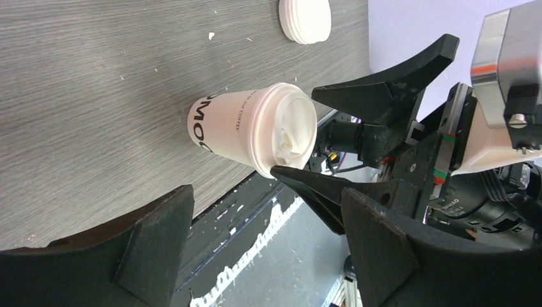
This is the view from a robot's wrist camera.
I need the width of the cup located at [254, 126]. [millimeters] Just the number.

80

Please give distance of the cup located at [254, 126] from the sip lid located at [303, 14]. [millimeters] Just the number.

236

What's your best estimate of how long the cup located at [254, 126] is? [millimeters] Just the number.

130

